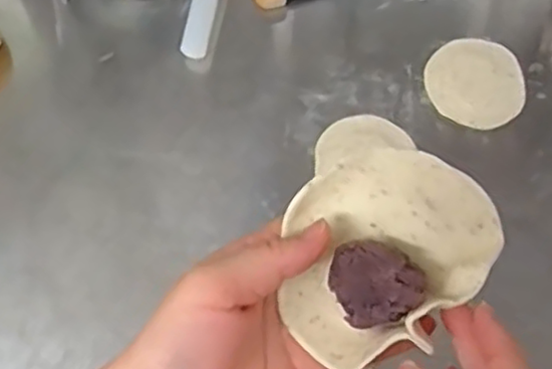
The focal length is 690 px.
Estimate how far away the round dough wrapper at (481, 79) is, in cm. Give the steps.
Edge pixels: (424, 84), (526, 84)
Physical size ≈ 10.6 cm
Size in the image = 526 - 424 = 102 px
Distance from the camera = focal length · physical size / size in the image = 690 · 10.6 / 102 = 71.7 cm
